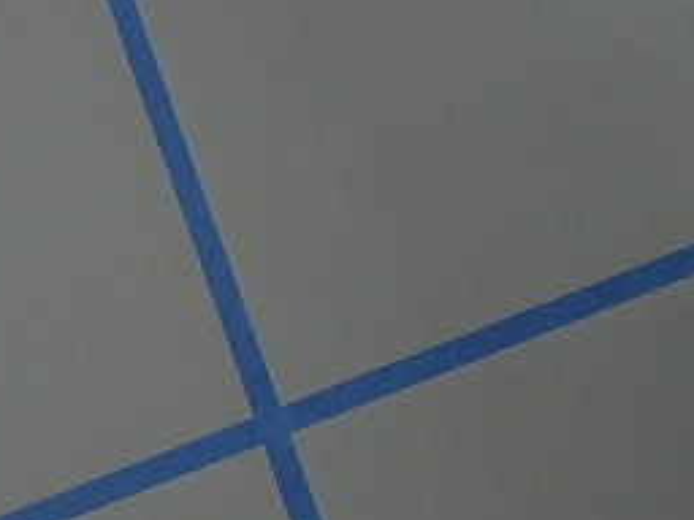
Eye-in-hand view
I'd like the distance from the camera to the surface at x=421, y=391. Report lengths in centimeters. Just the number. Answer: 44.2
Tell me the distance from the camera to the surface at x=386, y=445. Report lengths in centimeters. Just the number. Answer: 43.9
The surface at x=180, y=394 is how far from the camera in centimeters? Just the number. Answer: 45.1
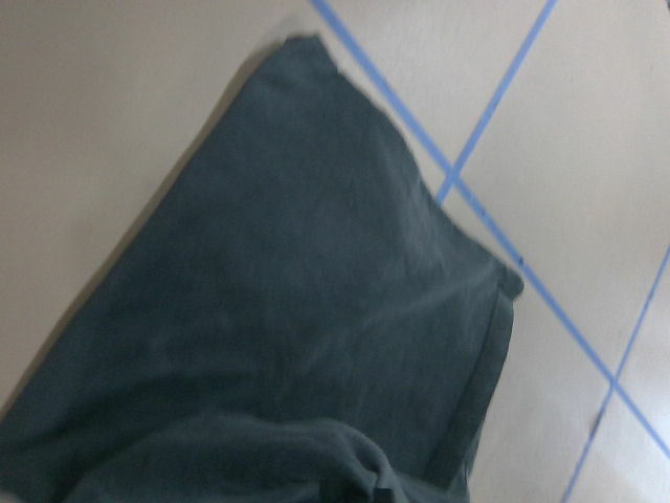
I'd like the distance from the camera to the surface at x=261, y=146. Report lengths in centimeters. Just the number. Answer: 31.3
Tell me the distance from the camera to the surface at x=13, y=138. Report lengths in centimeters. Just the number. Answer: 24.0
The surface at x=48, y=79 is how far from the camera in centimeters? Just the number. Answer: 24.6
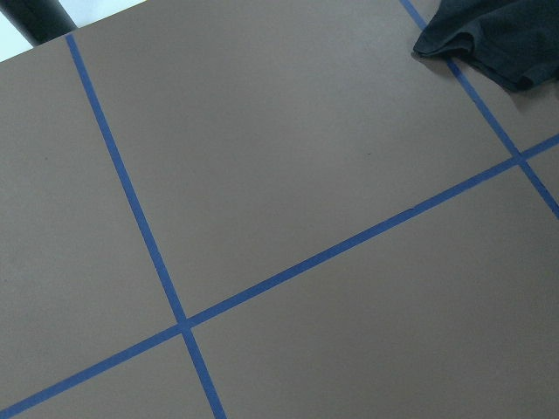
I'd like the distance from the camera to the surface at x=92, y=228. Report lengths in centimeters. Just the number. Answer: 44.4
Tell me the distance from the camera to the surface at x=368, y=252. Report lengths in centimeters. Just the number. Answer: 42.5
The surface at x=489, y=52 is how far from the camera in centimeters? Just the number. Answer: 47.8
